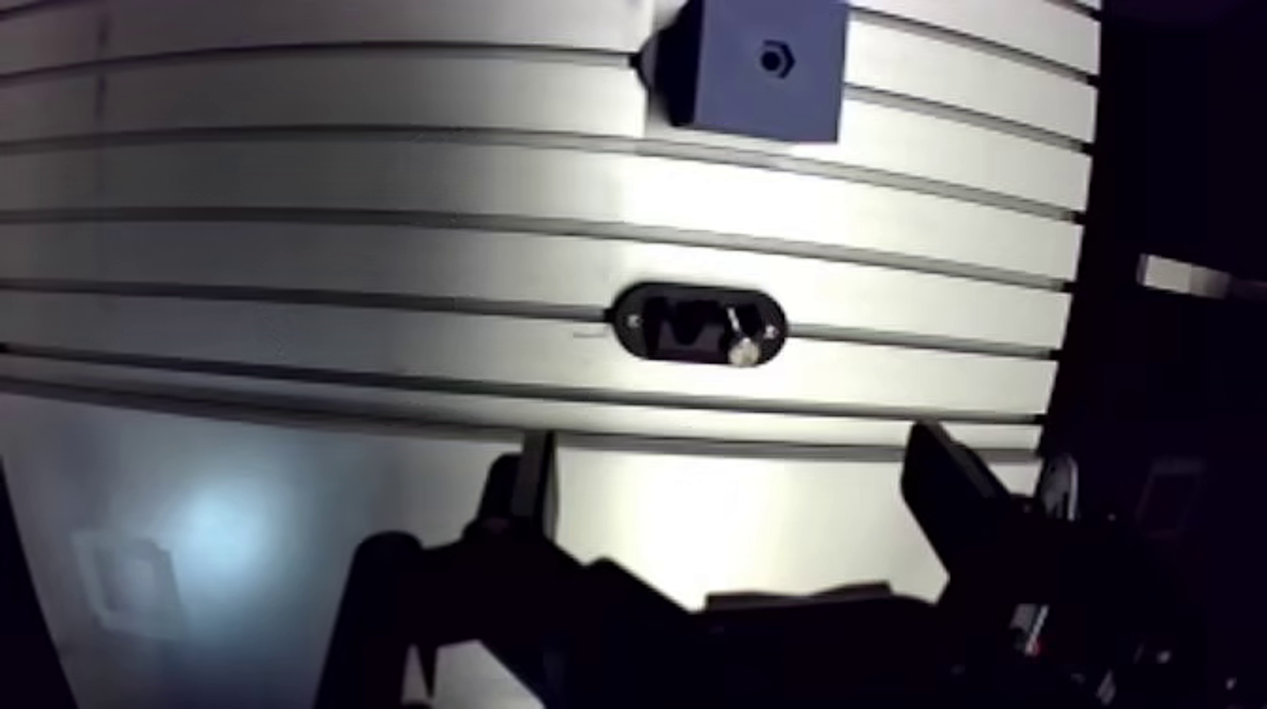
From one end to the other, the black oval holder is roughly 11cm.
From the image, the width of the black oval holder is estimated at 5cm.
The straight-line distance between the blue block at column 745, row 97 and the slotted table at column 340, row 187 is 23cm.
